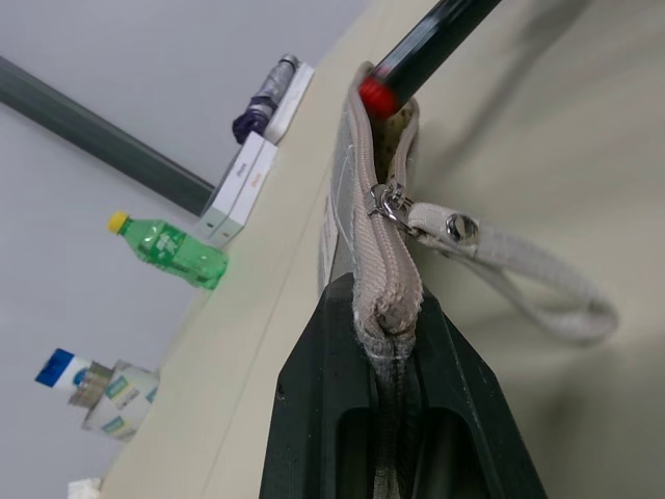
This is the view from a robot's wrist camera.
A straight line from the surface at (54, 367) to the surface at (266, 325) would be 35 cm long.
From the lens, the surface at (431, 221) is about 7 cm away.
The surface at (135, 182) lies at roughly 95 cm from the camera.
Checking the surface at (54, 367) against the surface at (266, 325), the one with less depth is the surface at (266, 325).
Looking at the surface at (362, 359) and the surface at (142, 234), the camera sits closer to the surface at (362, 359).
The depth of the surface at (230, 469) is 25 cm.
